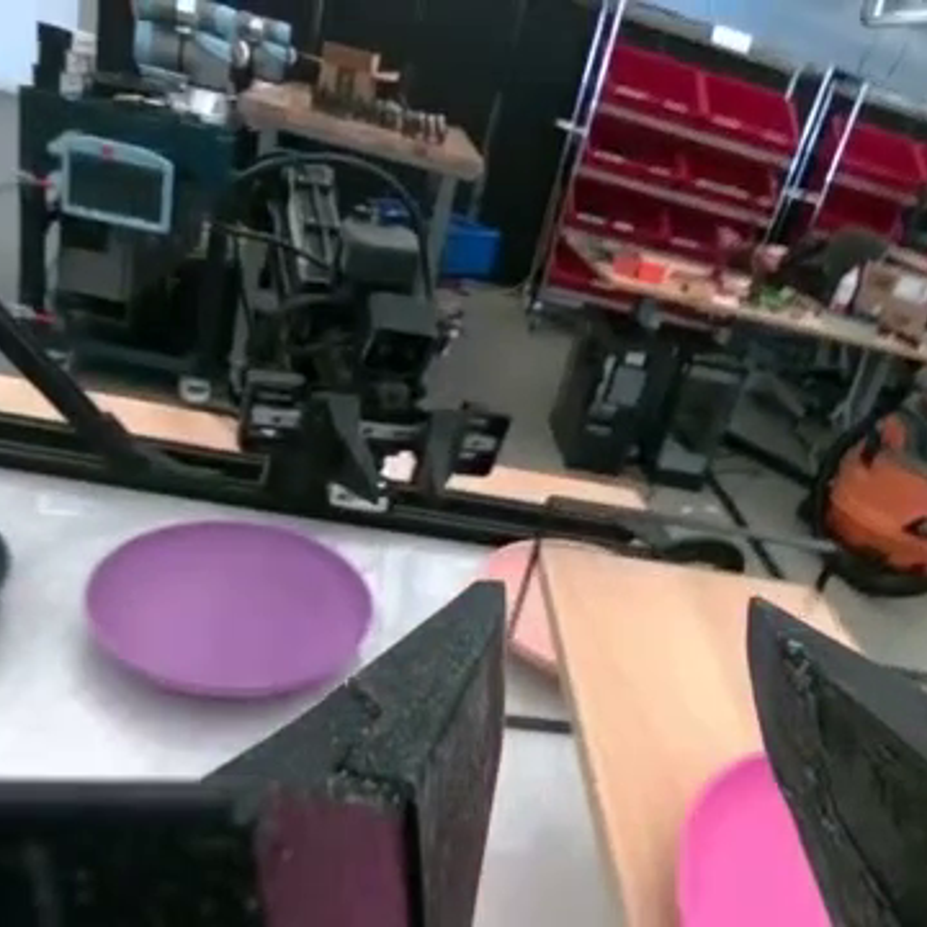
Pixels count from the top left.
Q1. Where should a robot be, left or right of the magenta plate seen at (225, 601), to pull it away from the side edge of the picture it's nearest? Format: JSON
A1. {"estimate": "right"}

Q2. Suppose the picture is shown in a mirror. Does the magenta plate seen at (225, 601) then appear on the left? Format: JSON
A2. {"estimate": "no"}

